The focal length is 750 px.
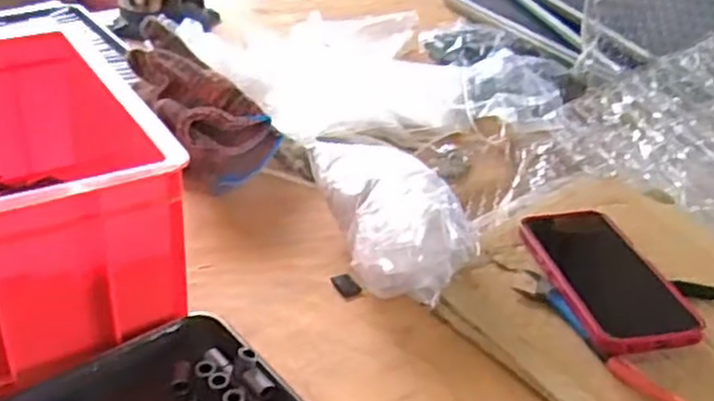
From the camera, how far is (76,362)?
0.507 metres

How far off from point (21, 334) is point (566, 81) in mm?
727

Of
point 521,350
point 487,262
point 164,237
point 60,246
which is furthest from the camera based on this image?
point 487,262

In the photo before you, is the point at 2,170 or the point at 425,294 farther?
the point at 2,170

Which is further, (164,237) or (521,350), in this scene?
(521,350)

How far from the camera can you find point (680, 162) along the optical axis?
75.3cm

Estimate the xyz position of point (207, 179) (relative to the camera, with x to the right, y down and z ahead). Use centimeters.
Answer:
(-14.4, -2.0, 71.8)

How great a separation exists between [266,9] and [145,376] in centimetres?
85.3

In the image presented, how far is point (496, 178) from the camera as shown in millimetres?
811

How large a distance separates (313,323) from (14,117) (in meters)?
0.352

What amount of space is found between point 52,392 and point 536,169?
522 mm

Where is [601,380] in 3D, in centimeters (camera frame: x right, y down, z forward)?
(16.7, 12.3, 52.7)

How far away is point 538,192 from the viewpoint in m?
0.748

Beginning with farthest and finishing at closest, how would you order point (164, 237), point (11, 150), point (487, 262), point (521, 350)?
point (11, 150) > point (487, 262) > point (521, 350) > point (164, 237)

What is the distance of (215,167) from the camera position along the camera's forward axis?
0.721 metres

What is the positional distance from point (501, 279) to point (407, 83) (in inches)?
15.50

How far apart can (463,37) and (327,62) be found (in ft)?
0.657

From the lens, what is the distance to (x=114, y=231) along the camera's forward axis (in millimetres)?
479

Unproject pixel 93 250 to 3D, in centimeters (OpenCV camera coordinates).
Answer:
(-16.8, 3.2, 47.4)

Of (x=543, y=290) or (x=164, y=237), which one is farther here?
(x=543, y=290)

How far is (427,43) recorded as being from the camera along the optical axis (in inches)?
42.22

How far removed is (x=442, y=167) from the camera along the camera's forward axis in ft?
2.584

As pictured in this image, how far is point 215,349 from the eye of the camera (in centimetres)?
52.5
